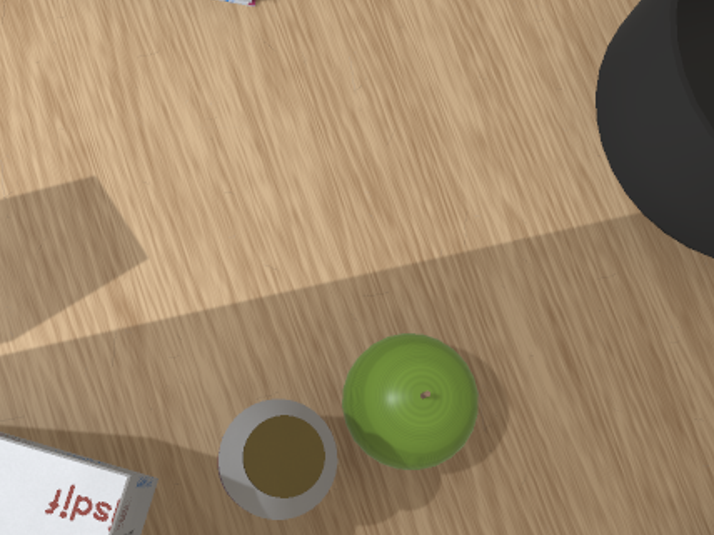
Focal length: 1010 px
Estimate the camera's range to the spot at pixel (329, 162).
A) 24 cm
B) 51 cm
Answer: B
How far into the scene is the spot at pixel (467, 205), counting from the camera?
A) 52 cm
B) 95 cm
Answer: A
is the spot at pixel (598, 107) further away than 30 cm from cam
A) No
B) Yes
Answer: B
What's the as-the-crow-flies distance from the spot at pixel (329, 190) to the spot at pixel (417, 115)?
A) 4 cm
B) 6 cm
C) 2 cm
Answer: B
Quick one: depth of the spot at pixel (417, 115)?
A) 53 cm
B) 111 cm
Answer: A
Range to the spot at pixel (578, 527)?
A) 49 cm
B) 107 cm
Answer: A
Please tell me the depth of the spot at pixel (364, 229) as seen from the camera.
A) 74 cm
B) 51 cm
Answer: B
